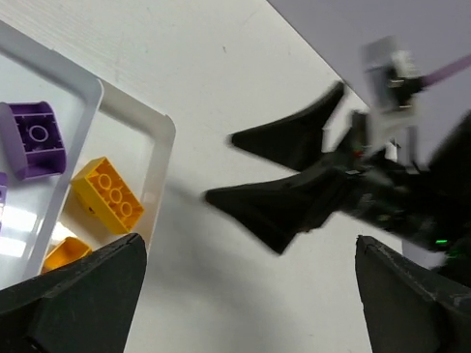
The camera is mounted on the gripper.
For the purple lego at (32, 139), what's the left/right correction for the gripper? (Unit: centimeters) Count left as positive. 17.6
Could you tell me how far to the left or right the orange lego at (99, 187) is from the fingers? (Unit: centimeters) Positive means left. 13.5
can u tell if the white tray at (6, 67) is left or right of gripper left
